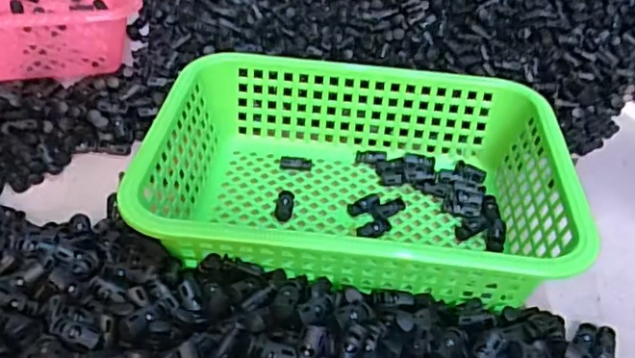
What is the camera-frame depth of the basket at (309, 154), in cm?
45.0
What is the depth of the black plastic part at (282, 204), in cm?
47.8
